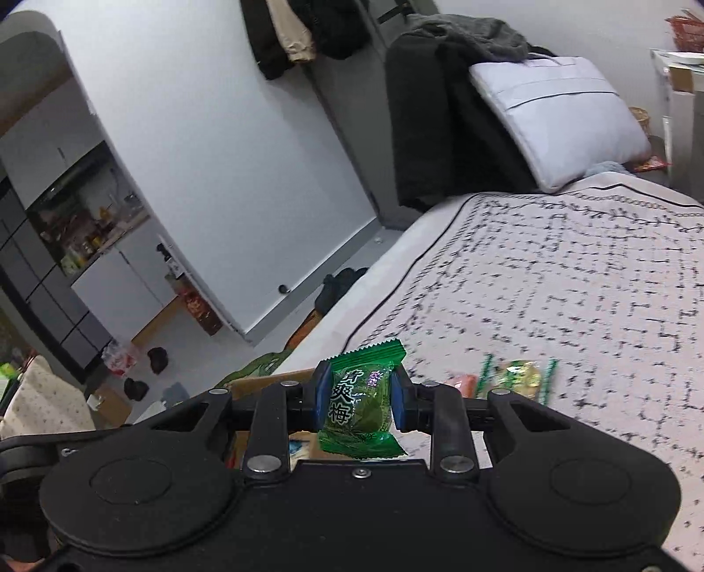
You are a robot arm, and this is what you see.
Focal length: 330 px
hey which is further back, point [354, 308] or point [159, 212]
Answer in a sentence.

I think point [159, 212].

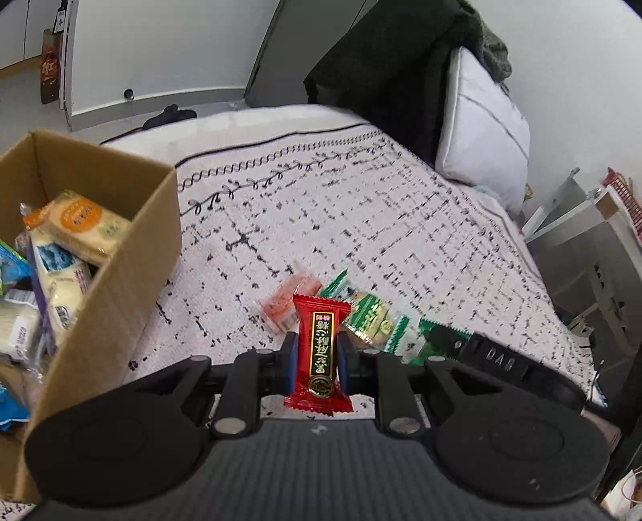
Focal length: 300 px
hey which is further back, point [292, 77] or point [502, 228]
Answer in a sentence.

I think point [292, 77].

